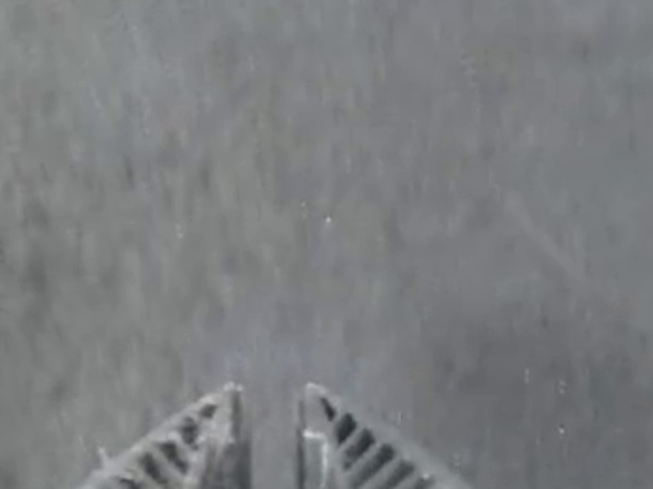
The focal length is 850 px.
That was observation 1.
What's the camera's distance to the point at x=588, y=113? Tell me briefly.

Roughly 18.1 cm.

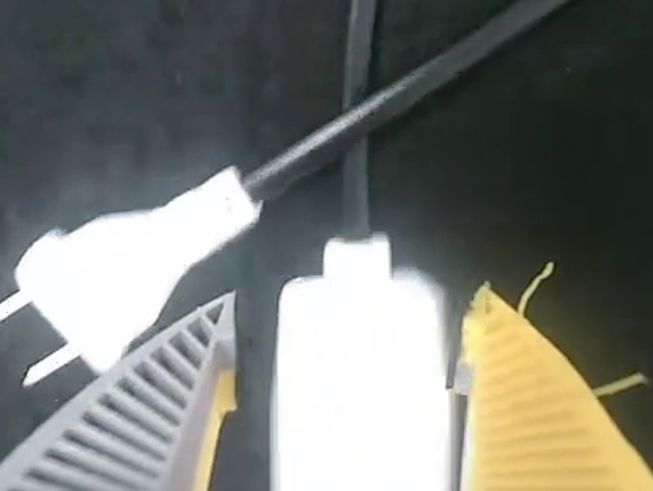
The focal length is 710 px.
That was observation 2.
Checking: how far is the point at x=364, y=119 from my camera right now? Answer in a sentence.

Its depth is about 11.2 cm.

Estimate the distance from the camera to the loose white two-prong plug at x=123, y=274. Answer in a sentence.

It's about 11.2 cm away.

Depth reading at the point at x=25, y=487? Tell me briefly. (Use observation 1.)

Maybe 17.1 cm.

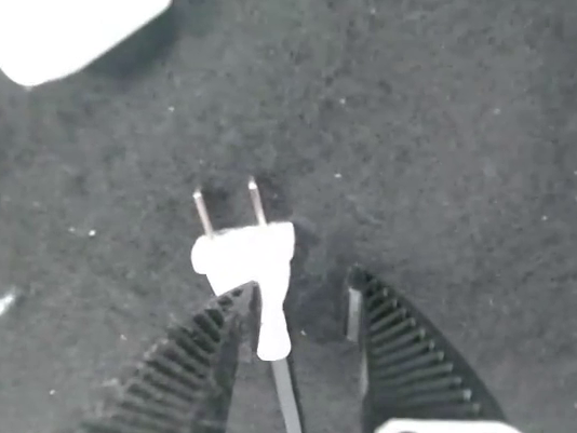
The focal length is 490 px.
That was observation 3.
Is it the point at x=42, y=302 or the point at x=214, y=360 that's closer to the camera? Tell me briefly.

The point at x=214, y=360, by the look of it.

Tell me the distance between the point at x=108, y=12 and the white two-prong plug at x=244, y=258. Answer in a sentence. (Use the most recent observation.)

My estimate is 5.6 cm.

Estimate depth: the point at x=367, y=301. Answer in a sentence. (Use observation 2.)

The depth is 11.4 cm.

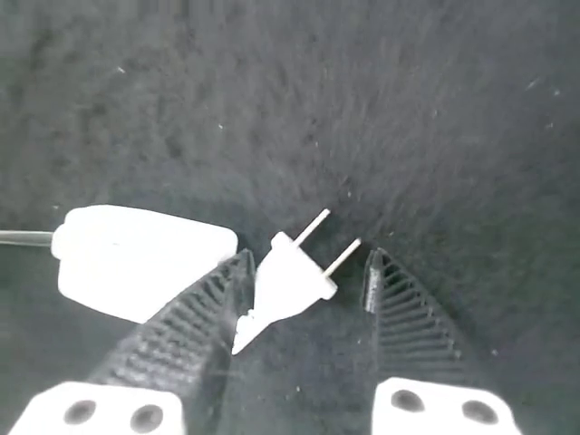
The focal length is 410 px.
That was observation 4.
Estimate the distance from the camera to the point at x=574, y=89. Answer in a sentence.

It's 11.4 cm away.

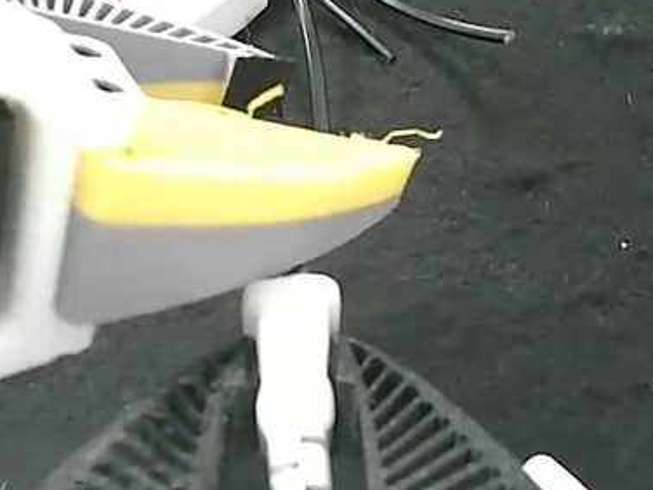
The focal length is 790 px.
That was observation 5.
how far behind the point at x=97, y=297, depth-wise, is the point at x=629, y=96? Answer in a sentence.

I'd say 18.1 cm.

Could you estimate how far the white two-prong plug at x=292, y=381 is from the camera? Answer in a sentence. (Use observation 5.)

It's roughly 11.5 cm from the lens.

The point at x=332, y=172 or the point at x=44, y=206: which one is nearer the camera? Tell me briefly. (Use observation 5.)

Should be the point at x=44, y=206.

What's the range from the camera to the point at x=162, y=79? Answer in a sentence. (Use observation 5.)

I'd say 14.7 cm.

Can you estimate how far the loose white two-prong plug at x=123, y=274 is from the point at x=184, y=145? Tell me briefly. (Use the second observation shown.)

Straight line: 2.3 cm.

